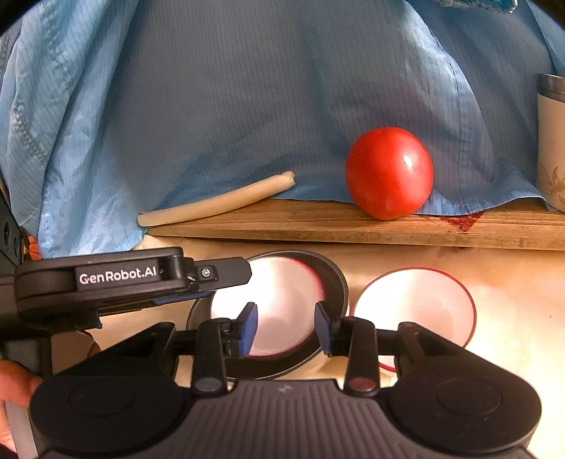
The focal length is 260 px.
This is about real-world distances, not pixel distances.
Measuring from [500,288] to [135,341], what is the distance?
254 millimetres

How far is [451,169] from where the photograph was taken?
194 millimetres

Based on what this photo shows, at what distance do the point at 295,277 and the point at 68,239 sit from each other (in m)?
0.324

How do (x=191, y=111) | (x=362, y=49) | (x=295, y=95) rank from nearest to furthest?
(x=362, y=49), (x=295, y=95), (x=191, y=111)

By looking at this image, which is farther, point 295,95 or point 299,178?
point 299,178

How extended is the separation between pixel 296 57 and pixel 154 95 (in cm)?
18.4

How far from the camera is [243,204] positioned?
0.291 metres

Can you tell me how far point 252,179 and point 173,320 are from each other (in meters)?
0.194

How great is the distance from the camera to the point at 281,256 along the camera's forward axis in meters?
0.224

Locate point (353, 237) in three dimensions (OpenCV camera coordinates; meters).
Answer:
(0.054, -0.004, 0.205)

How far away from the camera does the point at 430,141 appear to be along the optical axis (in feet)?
0.620

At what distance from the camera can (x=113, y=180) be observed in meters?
0.306

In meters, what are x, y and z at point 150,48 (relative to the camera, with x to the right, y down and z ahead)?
(-0.168, -0.240, 0.219)

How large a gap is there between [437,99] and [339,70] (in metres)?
0.083

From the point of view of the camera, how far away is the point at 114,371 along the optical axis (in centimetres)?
5.2

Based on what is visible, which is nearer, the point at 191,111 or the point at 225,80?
the point at 225,80

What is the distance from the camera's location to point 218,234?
0.936ft

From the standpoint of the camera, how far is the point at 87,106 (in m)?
0.195

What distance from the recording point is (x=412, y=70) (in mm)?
146

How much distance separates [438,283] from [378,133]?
0.121 m

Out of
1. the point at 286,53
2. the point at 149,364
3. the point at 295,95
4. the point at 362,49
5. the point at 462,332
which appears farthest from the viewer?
the point at 295,95

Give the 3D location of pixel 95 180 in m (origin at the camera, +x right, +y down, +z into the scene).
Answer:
(-0.267, -0.087, 0.284)

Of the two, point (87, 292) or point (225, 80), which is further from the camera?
point (225, 80)
